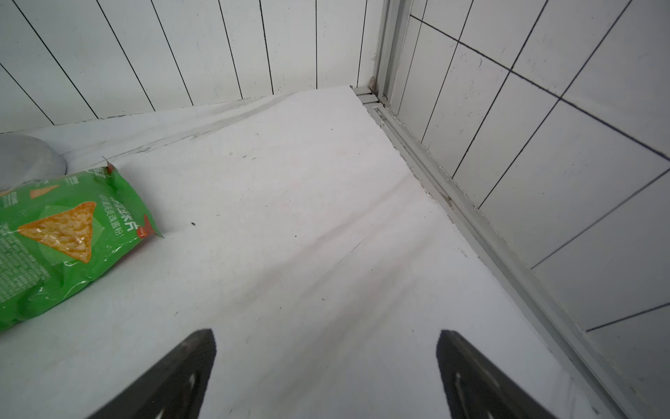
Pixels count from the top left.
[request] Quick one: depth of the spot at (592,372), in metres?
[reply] 0.19 m
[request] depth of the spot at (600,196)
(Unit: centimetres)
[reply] 18 cm
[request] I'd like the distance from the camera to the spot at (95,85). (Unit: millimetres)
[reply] 315 mm
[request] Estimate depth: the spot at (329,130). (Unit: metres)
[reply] 0.33 m
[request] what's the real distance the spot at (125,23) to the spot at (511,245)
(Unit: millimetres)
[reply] 516 mm
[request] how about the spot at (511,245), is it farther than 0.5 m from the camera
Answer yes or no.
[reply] no
